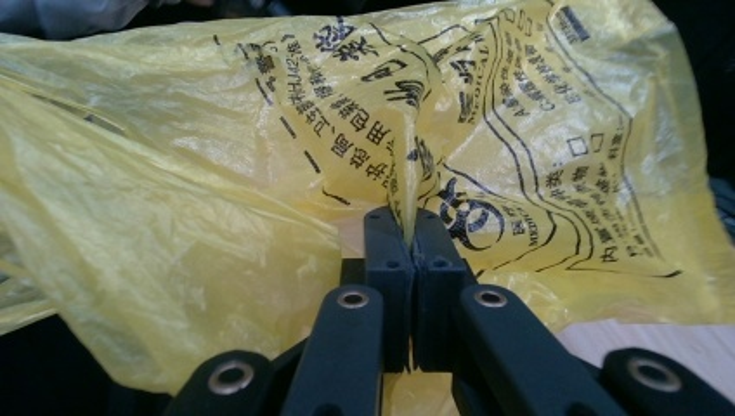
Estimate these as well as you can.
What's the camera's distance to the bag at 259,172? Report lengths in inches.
5.5 in

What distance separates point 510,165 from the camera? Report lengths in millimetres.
140 mm

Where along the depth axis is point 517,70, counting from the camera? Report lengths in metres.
0.153 m

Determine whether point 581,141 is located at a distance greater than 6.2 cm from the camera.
yes

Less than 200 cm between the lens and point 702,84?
yes

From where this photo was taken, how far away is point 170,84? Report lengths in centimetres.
14.4 cm

